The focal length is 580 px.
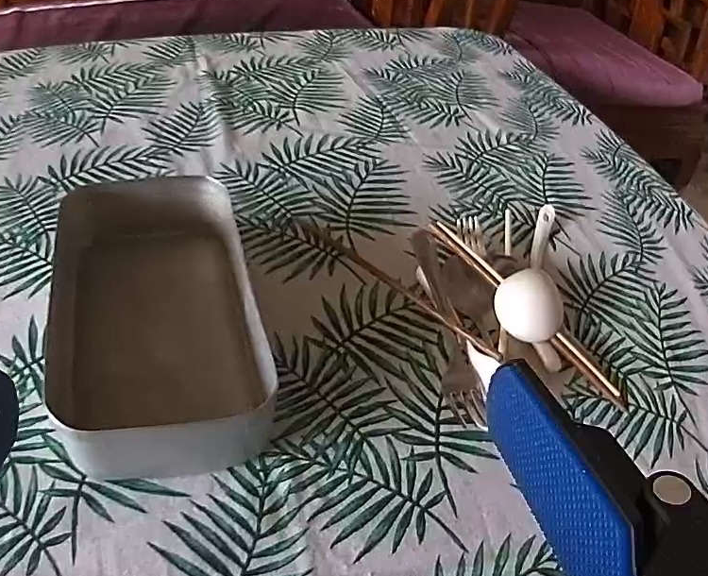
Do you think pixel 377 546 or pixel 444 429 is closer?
pixel 377 546

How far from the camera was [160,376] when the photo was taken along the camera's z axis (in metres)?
0.348

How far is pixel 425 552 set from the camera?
0.962 ft

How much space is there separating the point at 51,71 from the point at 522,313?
0.613 metres

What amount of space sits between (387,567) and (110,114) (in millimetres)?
513

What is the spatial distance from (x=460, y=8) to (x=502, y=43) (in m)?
0.256

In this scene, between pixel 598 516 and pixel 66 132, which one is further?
pixel 66 132

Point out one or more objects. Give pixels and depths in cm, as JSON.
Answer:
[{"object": "tray", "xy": [160, 329], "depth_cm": 37.4}]

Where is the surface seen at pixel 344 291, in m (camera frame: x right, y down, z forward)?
(-0.007, 0.002, 0.428)

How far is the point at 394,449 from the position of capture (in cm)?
33.8

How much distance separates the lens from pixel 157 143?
53.1 centimetres

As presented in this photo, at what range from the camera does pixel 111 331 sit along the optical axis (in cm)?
36.4

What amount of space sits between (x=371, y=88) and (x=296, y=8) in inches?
24.63

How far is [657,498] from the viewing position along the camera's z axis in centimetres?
7.7

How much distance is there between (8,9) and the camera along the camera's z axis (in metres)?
1.061

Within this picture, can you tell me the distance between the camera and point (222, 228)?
1.408 ft

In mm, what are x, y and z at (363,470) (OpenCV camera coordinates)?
(8, 106, 326)

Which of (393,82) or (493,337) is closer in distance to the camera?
(493,337)
